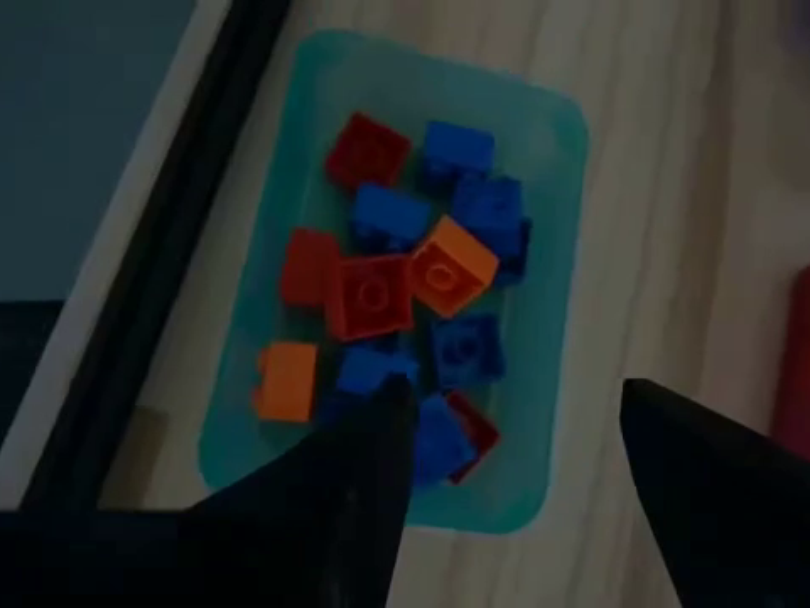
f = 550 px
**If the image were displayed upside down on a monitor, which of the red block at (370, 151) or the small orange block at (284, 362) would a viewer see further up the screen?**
The small orange block.

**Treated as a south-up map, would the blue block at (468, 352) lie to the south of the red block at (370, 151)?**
No.

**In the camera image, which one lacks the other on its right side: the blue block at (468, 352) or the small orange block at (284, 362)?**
The blue block.

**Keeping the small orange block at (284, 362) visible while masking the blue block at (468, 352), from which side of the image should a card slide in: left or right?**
Right.

